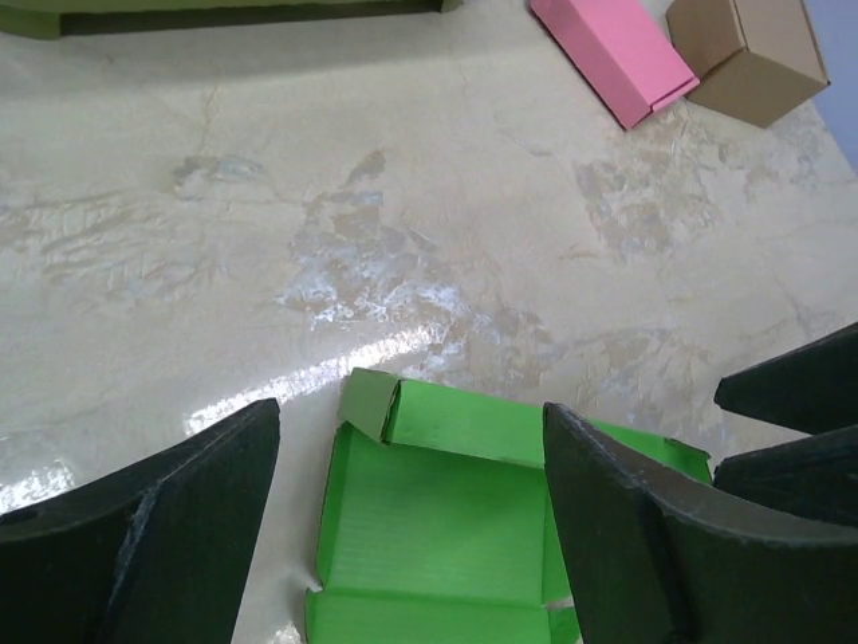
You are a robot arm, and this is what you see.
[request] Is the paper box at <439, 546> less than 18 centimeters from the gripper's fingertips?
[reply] Yes
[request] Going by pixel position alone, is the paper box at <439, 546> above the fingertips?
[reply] No
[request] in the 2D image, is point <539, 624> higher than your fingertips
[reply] No
